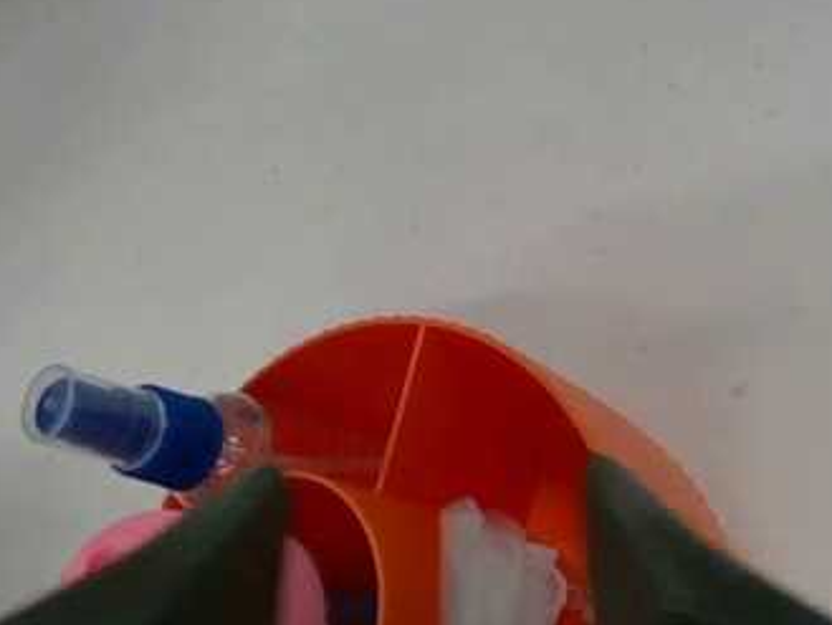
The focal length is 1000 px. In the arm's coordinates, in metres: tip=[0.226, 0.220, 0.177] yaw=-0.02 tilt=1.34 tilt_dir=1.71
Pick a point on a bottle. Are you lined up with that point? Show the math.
Bottle: pixel (175, 441)
Going straight down, the gripper lands at: (778, 616)
Offset right in the picture: about -0.089 m
Offset up in the picture: about 0.029 m
Picture right, in the arm's axes = (cos(yaw), sin(yaw)) = (cos(-0.02), sin(-0.02)) = (1.000, -0.020)
Picture up, in the arm's axes = (-sin(yaw), cos(yaw)) = (0.020, 1.000)
Move = offset right * picture right + offset up * picture up = -0.089 * (1.000, -0.020) + 0.029 * (0.020, 1.000) = (-0.088, 0.031) m
New position = tip + move = (0.226, 0.220) + (-0.088, 0.031) = (0.138, 0.251) m
Distance to move = sqrt((-0.088)^2 + 0.031^2) = 0.093 m
Lined up (within 0.02 m)? 0.093 >= 0.02, so no
